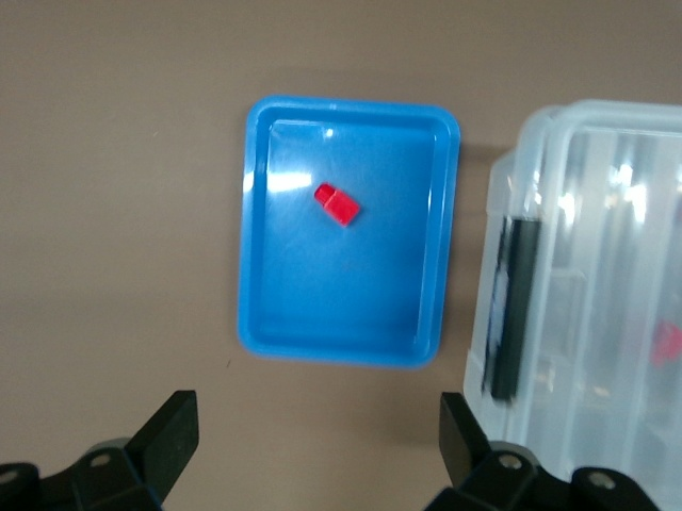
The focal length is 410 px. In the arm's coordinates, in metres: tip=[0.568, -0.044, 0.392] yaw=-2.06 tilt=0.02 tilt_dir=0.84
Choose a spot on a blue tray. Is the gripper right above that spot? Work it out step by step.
Blue tray: pixel (333, 292)
Spot straight below the gripper: (341, 281)
Gap right in the image ≈ -0.013 m
Gap up in the image ≈ -0.015 m
Image right, in the arm's axes = (cos(yaw), sin(yaw)) = (cos(-2.06), sin(-2.06)) = (-0.470, -0.883)
Image up, in the arm's axes = (-sin(yaw), cos(yaw)) = (0.883, -0.470)
Move = gap right × image right + gap up × image up = -0.013 × (-0.470, -0.883) + (-0.015) × (0.883, -0.470) = (-0.007, 0.019) m
Target = tip + move = (0.568, -0.044) + (-0.007, 0.019) = (0.561, -0.025) m
Length of the move = √((-0.007)² + 0.019²) = 0.02025 m
Lined up (within 0.02 m)? 0.02025 ≥ 0.02, so no
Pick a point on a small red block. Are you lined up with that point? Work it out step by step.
Small red block: pixel (342, 208)
Spot straight below the gripper: (341, 281)
Gap right in the image ≈ 0.004 m
Gap up in the image ≈ 0.097 m
Image right, in the arm's axes = (cos(yaw), sin(yaw)) = (cos(-2.06), sin(-2.06)) = (-0.470, -0.883)
Image up, in the arm's axes = (-sin(yaw), cos(yaw)) = (0.883, -0.470)
Move = gap right × image right + gap up × image up = 0.004 × (-0.470, -0.883) + 0.097 × (0.883, -0.470) = (0.084, -0.049) m
Target = tip + move = (0.568, -0.044) + (0.084, -0.049) = (0.652, -0.093) m
Length of the move = √(0.084² + (-0.049)²) = 0.097 m
Lined up (within 0.02 m)? 0.097 ≥ 0.02, so no
